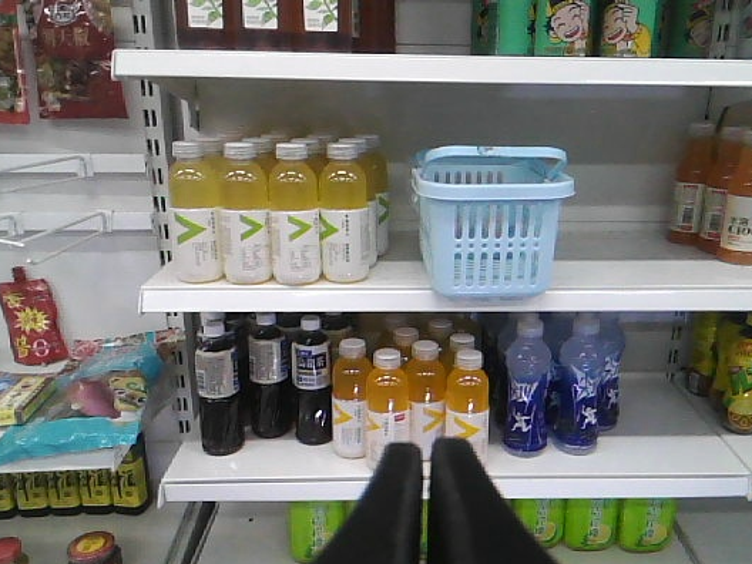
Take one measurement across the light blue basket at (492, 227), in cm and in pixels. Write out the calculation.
True span: about 19.2 cm
Opposite edges: (492, 147), (492, 299)
Span in the image = 299 - 147 = 152 px
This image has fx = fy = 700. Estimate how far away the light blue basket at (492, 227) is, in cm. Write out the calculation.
Distance = focal length * true span / span in the image = 700 * 19.2 / 152 = 88.4 cm
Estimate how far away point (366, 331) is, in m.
1.155
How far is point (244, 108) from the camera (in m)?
1.201
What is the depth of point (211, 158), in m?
0.939
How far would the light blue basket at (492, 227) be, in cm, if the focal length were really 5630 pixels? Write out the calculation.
Distance = focal length * true span / span in the image = 5630 * 19.2 / 152 = 711.2 cm
